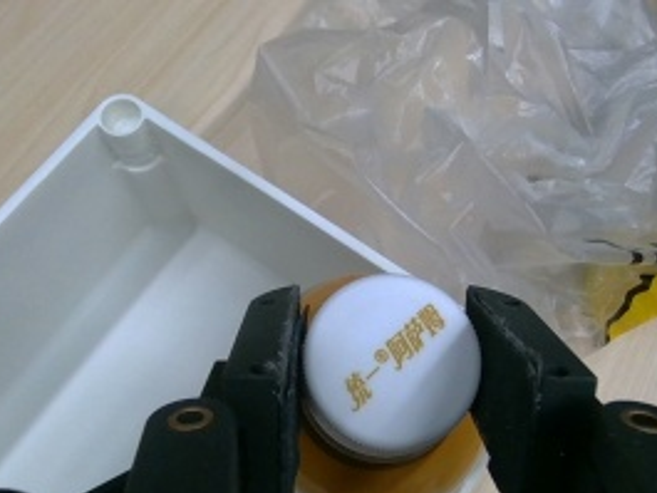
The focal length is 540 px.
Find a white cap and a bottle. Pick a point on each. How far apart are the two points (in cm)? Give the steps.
White cap: at (390, 340), depth ~ 9.1 cm
Bottle: at (390, 439), depth ~ 8.7 cm
Offset across the image ~ 1.6 cm
Depth offset = 9.1 - 8.7 = 0.4 cm
Distance = sqrt(offset across the image**2 + depth offset**2) = sqrt(1.6**2 + 0.4**2) = 1.6 cm
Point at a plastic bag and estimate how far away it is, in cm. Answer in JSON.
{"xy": [529, 139], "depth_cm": 21.9}
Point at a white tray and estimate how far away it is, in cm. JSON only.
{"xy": [68, 325], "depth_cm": 26.1}
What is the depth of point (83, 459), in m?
0.249
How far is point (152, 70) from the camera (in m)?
0.312
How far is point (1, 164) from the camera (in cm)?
29.1
